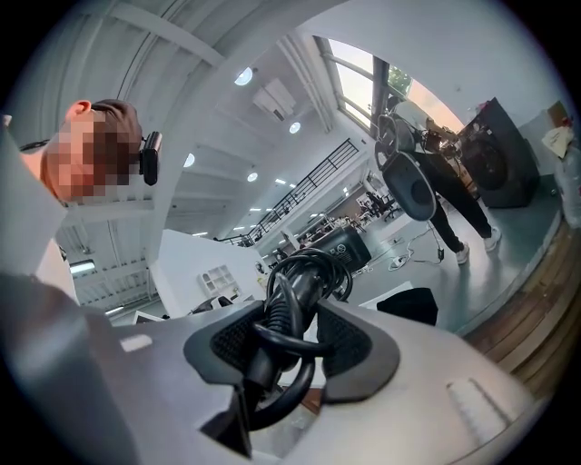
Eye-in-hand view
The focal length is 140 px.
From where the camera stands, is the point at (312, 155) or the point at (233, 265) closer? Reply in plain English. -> It looks like the point at (233, 265) is nearer.
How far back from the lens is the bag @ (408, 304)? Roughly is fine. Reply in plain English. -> Close to 0.3m.
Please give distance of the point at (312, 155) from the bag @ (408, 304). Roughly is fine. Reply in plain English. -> Straight line: 7.5m.
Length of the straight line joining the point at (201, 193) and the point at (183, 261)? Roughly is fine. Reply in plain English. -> 4.0m
